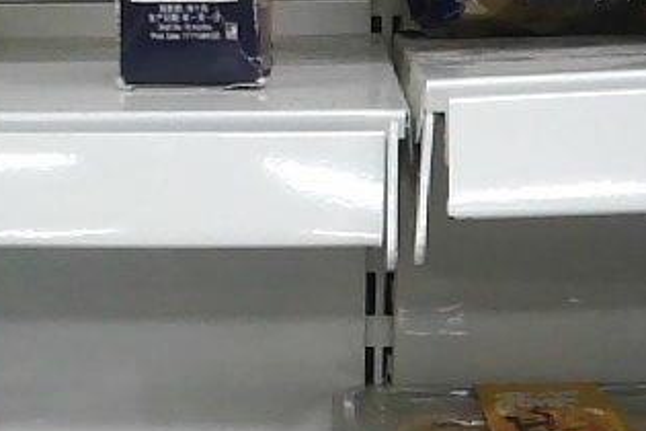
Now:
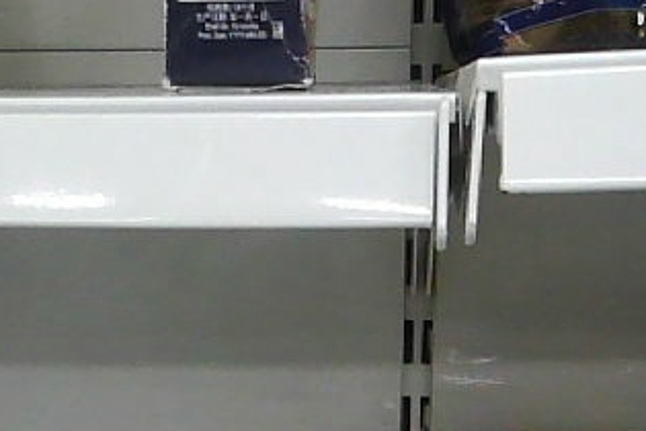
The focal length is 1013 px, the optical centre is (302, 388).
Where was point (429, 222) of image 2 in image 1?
[380, 241]
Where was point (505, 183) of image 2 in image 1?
[452, 210]
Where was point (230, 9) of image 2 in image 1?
[183, 10]
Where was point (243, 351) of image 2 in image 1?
[207, 304]
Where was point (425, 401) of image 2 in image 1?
[388, 351]
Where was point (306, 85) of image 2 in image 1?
[260, 83]
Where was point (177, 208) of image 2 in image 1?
[134, 227]
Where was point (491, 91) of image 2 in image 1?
[439, 112]
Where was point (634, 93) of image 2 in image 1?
[576, 119]
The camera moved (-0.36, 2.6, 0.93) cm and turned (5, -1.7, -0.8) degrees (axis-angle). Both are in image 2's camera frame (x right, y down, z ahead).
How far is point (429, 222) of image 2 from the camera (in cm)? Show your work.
Match in image 1: (380, 241)
Lens distortion: small
Without the rotation = (380, 241) rotated by (-5, 1.7, 0.8) degrees = (411, 331)
Parallax in y = 331 − 222 = 109 px
Pixels from centre = 331 − 388 = -57 px
Depth = (focal length × move down − pixels from centre × move ahead) / parallax = (1013 × 2.6 − (-57) × 0.93) / 109 = (2633.8 − (-53.01)) / 109 = 2686.81 / 109 = 24.6 cm
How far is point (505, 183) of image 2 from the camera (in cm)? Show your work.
Match in image 1: (452, 210)
Lens distortion: small
Without the rotation = (452, 210) rotated by (-5, 1.7, 0.8) degrees = (483, 302)
Parallax in y = 302 − 183 = 119 px
Pixels from centre = 302 − 388 = -86 px
Depth = (focal length × move down − pixels from centre × move ahead) / parallax = (1013 × 2.6 − (-86) × 0.93) / 119 = (2633.8 − (-79.98)) / 119 = 2713.78 / 119 = 22.8 cm
